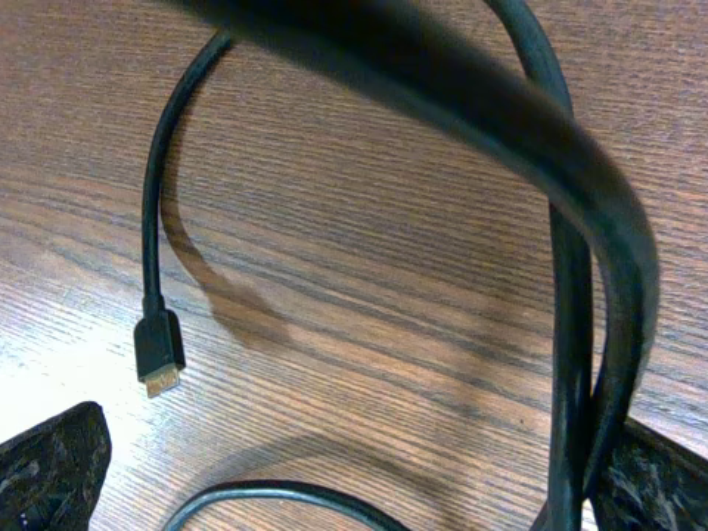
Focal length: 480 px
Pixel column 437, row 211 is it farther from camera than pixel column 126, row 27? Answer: No
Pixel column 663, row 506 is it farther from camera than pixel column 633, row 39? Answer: No
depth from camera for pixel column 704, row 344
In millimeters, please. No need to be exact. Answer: It's 129 millimetres away.
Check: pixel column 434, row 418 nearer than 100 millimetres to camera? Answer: No
